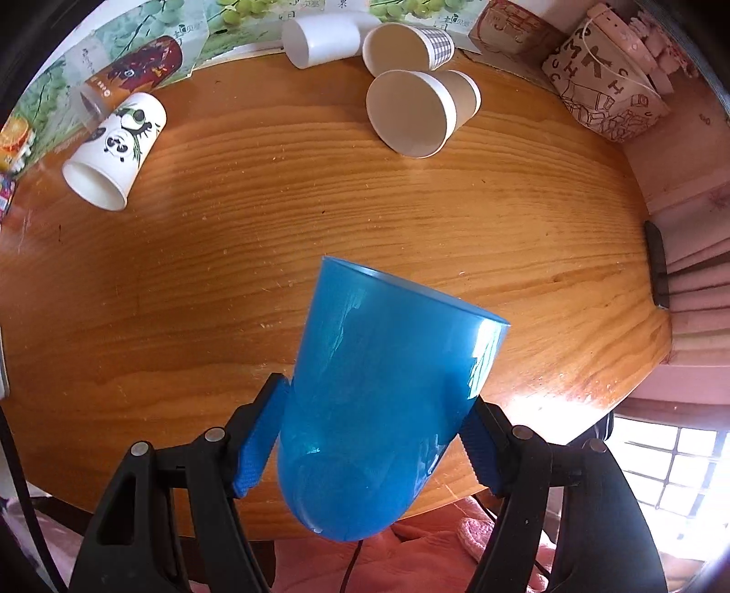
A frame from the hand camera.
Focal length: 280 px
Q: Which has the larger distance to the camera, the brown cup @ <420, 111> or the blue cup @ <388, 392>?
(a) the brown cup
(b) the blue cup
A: a
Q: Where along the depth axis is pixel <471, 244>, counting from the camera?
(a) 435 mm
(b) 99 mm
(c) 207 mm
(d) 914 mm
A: c
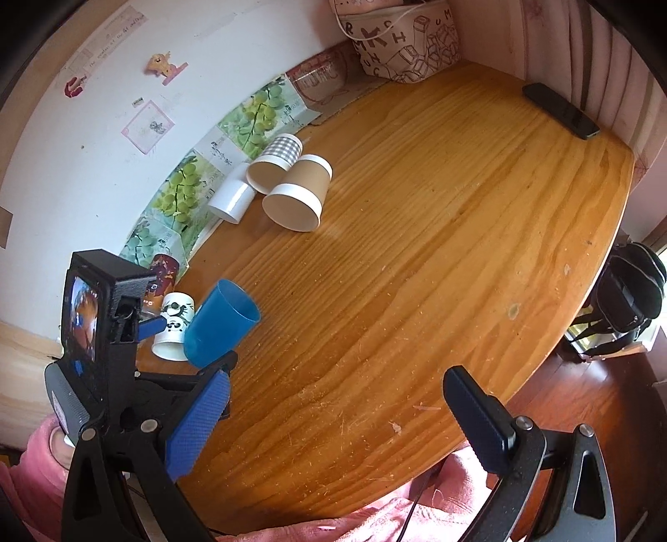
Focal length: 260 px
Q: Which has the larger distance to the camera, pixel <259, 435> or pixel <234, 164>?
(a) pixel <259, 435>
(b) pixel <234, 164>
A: b
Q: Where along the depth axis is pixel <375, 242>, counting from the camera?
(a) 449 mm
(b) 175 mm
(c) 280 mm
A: c
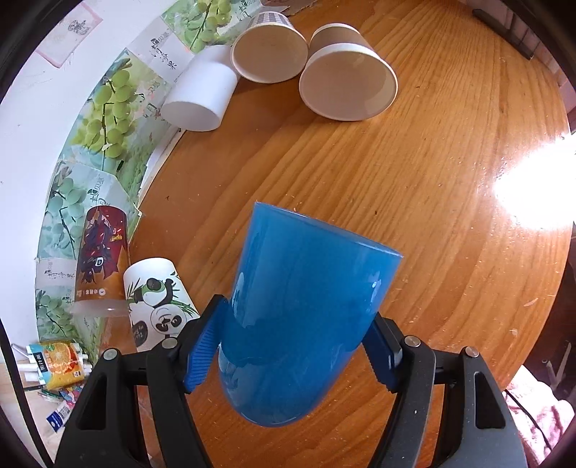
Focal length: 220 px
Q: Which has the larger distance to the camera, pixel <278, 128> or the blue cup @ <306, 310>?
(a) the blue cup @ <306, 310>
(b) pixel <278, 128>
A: b
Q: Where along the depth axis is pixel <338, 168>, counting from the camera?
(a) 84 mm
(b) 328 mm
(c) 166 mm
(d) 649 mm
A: c
